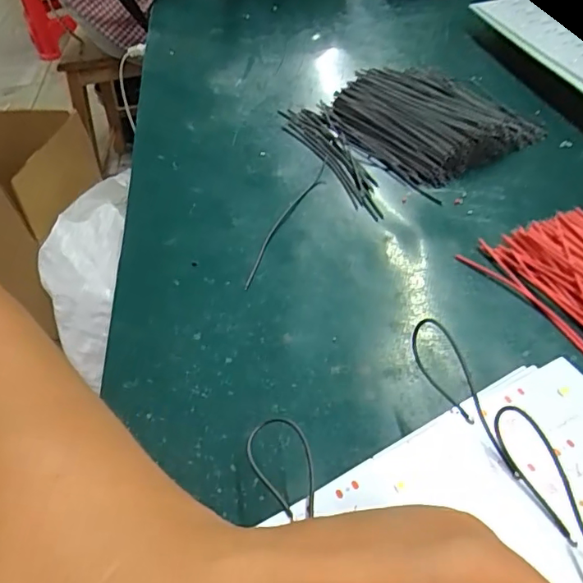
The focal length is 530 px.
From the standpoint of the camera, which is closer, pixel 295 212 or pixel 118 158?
pixel 295 212

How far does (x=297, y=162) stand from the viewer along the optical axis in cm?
35.7

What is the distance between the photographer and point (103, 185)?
114.7 centimetres

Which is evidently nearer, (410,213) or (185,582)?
(185,582)

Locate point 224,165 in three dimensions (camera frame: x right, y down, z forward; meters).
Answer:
(-0.046, -0.086, 0.360)

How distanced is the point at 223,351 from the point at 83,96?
1.224 metres

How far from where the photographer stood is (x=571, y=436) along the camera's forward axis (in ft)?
0.590

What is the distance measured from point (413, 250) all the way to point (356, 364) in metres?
0.081

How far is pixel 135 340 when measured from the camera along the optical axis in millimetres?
258

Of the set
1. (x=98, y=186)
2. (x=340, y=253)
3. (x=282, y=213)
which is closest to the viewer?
(x=340, y=253)

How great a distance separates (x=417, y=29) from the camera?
1.589 feet

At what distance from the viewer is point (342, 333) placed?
0.819 ft

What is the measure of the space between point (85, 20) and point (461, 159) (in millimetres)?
1096

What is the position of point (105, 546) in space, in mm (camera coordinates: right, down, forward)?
(-37, 51, 106)

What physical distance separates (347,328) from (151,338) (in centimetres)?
9.6

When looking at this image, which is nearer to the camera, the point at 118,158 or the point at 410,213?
the point at 410,213

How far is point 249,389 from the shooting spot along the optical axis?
0.234m

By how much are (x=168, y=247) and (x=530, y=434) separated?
0.213 meters

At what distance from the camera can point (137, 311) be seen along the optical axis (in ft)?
0.888

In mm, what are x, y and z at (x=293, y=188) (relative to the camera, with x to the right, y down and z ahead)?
(1, -65, 335)

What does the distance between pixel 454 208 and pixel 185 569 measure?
0.254 metres

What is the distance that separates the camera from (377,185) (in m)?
0.331

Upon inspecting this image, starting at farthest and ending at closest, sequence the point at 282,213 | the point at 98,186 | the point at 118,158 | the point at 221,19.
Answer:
the point at 118,158 > the point at 98,186 > the point at 221,19 > the point at 282,213
